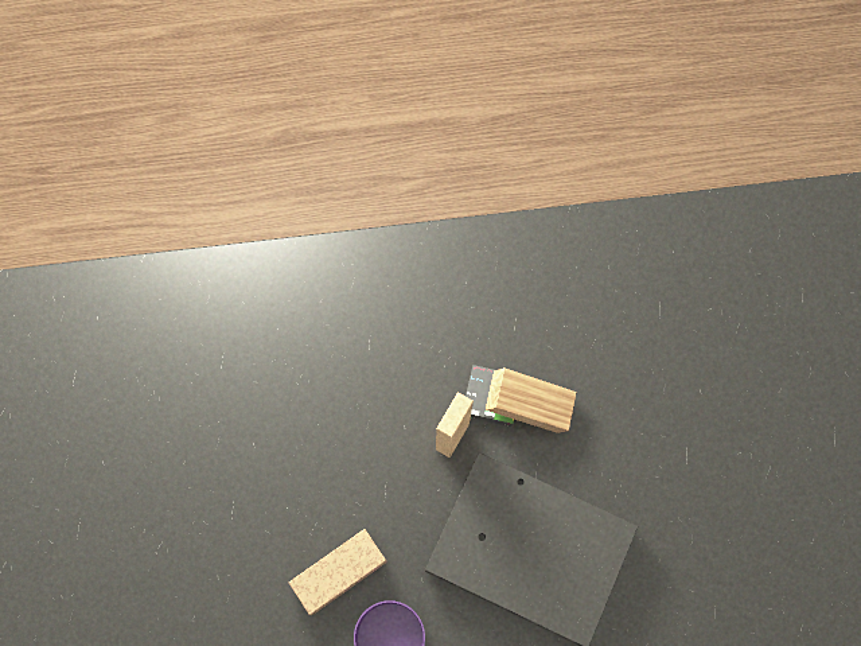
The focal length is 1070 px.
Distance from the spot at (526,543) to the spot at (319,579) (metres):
0.202 meters
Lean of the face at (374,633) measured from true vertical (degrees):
90°
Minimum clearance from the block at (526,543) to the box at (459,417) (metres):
0.024 meters
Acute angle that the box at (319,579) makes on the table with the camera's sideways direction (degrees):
35°
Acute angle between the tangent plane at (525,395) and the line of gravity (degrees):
68°
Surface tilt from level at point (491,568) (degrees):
0°
